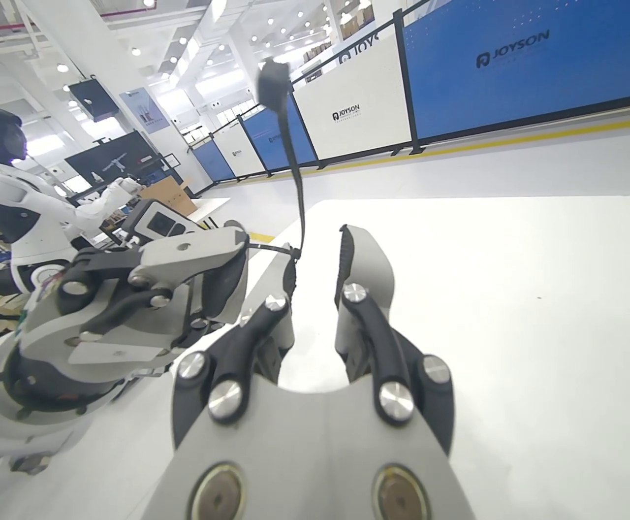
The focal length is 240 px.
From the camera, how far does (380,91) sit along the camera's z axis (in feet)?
7.07

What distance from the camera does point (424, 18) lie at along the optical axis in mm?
1670

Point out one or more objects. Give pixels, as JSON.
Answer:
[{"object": "black zip tie", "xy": [295, 162]}]

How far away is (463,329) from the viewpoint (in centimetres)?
26.8

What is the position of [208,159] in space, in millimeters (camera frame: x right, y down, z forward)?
(-2206, -1799, 4422)

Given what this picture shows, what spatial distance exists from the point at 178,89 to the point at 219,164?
244.8cm

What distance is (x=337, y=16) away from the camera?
4339mm

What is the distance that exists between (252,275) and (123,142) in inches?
172.72

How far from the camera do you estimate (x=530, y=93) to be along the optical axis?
163.2 centimetres

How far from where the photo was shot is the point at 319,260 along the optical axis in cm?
48.6

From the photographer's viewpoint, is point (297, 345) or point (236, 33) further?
point (236, 33)

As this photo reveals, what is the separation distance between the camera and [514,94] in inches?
66.23

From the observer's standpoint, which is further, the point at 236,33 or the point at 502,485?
the point at 236,33

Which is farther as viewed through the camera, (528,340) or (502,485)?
(528,340)

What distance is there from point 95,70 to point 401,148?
4.93 meters

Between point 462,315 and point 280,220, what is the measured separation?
204.8 centimetres

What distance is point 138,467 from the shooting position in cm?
95.3

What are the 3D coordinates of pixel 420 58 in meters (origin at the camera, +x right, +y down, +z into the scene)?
(0.839, -1.577, 1.836)
